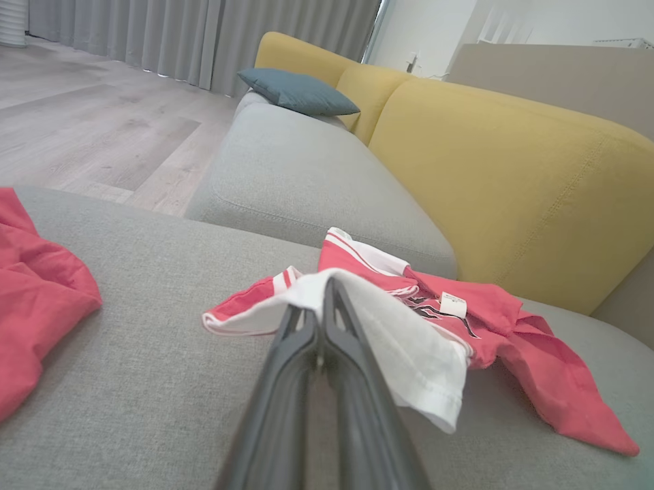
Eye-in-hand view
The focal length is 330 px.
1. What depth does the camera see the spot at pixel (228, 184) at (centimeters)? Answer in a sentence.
The range from the camera to the spot at pixel (228, 184) is 62 centimeters.
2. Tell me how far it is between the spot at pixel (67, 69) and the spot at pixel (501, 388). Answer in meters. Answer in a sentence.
The vector from the spot at pixel (67, 69) to the spot at pixel (501, 388) has a length of 3.12 meters.
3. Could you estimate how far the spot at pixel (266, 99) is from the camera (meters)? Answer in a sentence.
In this image, the depth of the spot at pixel (266, 99) is roughly 1.61 meters.
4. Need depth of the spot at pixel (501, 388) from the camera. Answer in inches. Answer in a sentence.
The distance between the lens and the spot at pixel (501, 388) is 12 inches.
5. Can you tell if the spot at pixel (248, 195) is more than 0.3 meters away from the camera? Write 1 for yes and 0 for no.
1
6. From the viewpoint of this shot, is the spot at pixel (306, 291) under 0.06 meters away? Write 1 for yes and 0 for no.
0
